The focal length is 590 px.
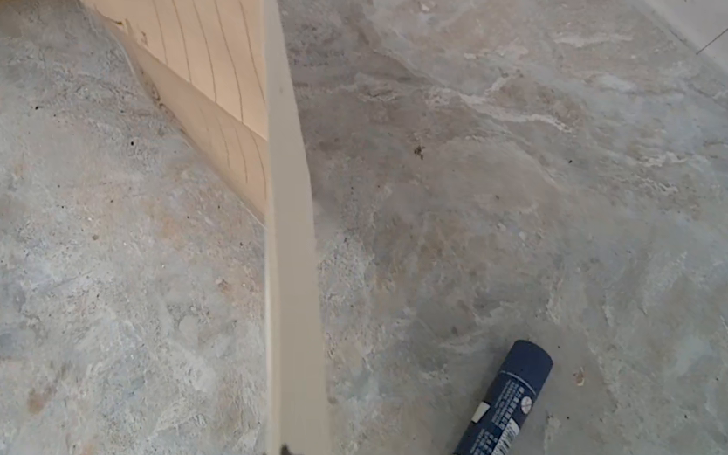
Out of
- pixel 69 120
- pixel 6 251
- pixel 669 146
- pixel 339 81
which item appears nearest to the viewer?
pixel 6 251

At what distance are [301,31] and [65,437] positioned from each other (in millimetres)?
309

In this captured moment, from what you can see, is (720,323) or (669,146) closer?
(720,323)

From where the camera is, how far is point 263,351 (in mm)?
368

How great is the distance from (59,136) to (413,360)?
27.2 centimetres

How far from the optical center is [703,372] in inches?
18.04

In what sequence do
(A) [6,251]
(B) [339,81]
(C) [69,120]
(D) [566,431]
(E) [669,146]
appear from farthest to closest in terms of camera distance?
(E) [669,146]
(B) [339,81]
(D) [566,431]
(C) [69,120]
(A) [6,251]

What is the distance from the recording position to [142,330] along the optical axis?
0.349 m

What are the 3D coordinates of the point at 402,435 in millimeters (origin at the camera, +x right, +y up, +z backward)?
(19, -116, -380)

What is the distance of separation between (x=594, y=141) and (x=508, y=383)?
8.40 inches

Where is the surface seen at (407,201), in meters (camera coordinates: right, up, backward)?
(0.026, 0.019, -0.431)

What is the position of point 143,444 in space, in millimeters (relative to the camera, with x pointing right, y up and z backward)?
(-127, -114, -332)

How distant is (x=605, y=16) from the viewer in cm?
55.1

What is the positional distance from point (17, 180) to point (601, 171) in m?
0.429

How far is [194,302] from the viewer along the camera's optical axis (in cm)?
36.3

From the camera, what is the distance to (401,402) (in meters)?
0.386

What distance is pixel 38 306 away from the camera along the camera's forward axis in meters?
0.334

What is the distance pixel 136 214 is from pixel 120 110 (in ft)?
0.244

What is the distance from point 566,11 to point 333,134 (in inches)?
10.11

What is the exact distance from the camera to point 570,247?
460 mm

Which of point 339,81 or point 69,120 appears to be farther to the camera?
point 339,81

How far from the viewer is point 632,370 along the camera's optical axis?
44.2 centimetres
